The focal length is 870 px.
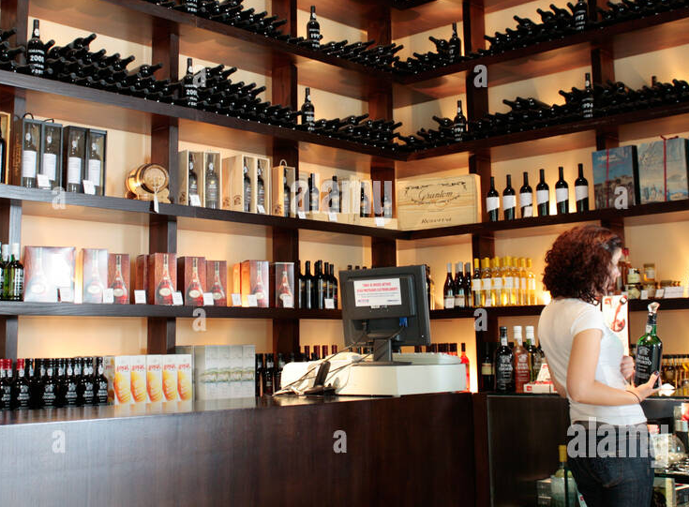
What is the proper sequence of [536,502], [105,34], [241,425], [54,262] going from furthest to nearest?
[105,34]
[54,262]
[536,502]
[241,425]

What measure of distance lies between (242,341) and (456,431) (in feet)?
6.79

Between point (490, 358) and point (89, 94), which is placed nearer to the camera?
point (89, 94)

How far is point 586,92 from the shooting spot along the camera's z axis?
502cm

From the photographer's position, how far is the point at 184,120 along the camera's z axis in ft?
15.0

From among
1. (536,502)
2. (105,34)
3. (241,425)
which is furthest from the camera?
(105,34)

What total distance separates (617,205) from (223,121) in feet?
7.29

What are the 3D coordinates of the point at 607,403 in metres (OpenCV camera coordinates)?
(0.78, 0.45, 2.59)

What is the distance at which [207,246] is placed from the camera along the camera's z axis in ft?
16.8

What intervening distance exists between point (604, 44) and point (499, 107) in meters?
0.91

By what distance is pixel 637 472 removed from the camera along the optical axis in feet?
8.60

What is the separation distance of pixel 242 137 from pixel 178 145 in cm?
38

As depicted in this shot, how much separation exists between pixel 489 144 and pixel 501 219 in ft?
1.55

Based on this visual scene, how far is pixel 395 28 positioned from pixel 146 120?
244 cm

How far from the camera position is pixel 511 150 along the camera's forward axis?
5559 millimetres

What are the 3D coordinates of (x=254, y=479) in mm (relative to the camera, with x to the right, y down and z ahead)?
(-266, 667, 2574)

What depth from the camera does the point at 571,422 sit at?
2.89 metres

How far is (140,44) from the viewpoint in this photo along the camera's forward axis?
491 cm

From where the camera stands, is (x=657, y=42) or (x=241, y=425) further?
(x=657, y=42)

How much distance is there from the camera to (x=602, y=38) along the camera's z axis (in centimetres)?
499

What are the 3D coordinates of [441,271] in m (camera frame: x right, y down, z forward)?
(0.67, 0.12, 6.02)

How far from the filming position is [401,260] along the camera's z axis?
6.13 metres
